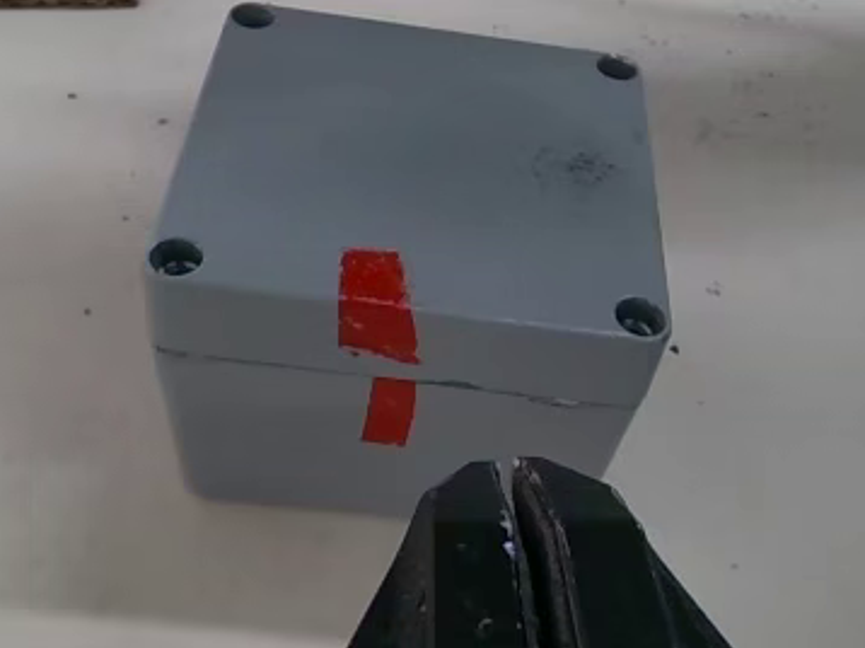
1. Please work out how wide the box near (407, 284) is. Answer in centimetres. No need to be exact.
Best guess: 7 cm.
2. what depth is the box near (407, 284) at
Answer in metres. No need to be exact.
Depth: 0.14 m.
